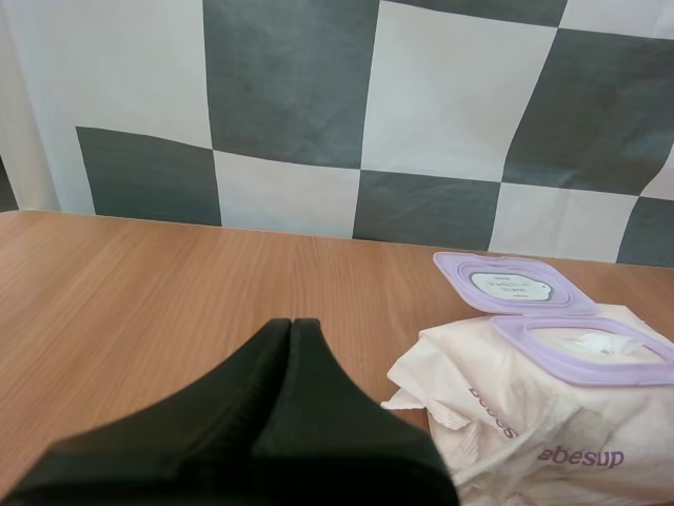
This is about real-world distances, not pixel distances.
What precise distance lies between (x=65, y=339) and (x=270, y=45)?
1.073 feet

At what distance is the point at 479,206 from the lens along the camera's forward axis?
19.01 inches

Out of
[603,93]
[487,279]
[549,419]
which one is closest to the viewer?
[549,419]

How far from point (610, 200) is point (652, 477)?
360 mm

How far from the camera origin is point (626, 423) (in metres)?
0.193

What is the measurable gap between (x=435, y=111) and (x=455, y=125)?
0.089 feet

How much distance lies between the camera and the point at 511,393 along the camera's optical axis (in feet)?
0.690

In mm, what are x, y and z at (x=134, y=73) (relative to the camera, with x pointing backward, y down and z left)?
(-415, -183, 215)

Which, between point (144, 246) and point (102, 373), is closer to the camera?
point (102, 373)

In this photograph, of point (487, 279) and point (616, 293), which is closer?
point (487, 279)

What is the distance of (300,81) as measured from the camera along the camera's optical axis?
40.9cm

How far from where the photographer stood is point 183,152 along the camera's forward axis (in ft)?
1.520

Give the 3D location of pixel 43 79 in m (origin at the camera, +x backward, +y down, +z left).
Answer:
(-0.431, -0.183, 0.320)

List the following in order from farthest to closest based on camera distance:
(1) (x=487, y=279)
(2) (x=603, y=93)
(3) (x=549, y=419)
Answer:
(2) (x=603, y=93), (1) (x=487, y=279), (3) (x=549, y=419)

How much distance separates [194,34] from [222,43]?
0.028 meters

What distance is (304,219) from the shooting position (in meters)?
0.511

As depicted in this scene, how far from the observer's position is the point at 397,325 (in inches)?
16.14

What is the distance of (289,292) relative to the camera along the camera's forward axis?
44.0cm

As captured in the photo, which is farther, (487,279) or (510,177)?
(510,177)

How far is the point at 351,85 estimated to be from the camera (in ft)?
1.344

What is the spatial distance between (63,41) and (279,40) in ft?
0.723

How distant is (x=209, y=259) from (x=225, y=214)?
0.070m

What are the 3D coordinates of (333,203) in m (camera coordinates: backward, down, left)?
(-0.494, -0.057, 0.014)
